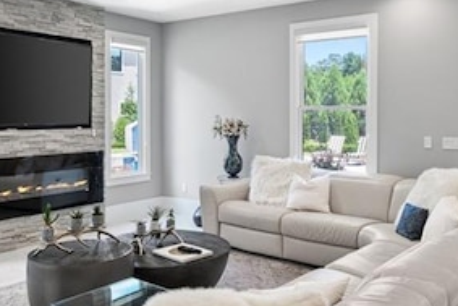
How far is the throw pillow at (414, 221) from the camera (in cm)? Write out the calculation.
Edges: (416, 205), (405, 238)
True span ≈ 27.6 cm
Apparent span = √((416 − 405)² + (238 − 205)²) = 35 px
Focal length ≈ 500 px
Distance from the camera = focal length × true span / apparent span = 500 × 27.6 / 35 = 394.3 cm
